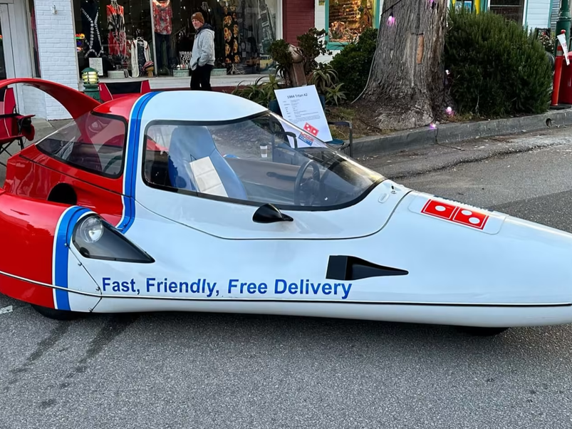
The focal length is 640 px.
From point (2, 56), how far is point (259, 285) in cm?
978

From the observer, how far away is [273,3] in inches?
523

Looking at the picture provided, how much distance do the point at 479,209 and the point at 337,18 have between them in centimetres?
1154

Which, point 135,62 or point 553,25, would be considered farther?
point 553,25

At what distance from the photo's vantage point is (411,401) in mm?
2986

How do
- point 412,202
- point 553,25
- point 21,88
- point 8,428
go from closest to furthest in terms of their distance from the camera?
point 8,428
point 412,202
point 21,88
point 553,25

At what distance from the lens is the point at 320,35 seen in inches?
409

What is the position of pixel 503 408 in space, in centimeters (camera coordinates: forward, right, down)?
(292, 99, 88)

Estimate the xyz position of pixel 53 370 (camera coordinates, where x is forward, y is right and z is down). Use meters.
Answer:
(3.30, -1.20, 0.80)

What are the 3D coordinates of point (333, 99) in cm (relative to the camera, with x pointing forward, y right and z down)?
(1023, 76, -184)

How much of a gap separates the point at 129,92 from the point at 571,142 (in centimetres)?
644

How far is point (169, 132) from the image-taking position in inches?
145

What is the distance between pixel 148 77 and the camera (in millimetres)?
12349

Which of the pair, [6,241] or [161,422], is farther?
[6,241]

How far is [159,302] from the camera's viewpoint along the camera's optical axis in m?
3.49

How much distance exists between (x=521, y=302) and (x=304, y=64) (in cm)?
748

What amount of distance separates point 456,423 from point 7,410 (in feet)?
6.69

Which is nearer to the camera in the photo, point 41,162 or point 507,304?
point 507,304

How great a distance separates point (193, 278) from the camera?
11.1ft

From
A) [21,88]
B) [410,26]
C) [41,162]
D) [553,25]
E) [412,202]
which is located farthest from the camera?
[553,25]

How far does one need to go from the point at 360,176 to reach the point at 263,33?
34.2ft

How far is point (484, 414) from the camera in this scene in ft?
9.42

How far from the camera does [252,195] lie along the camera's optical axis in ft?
11.6
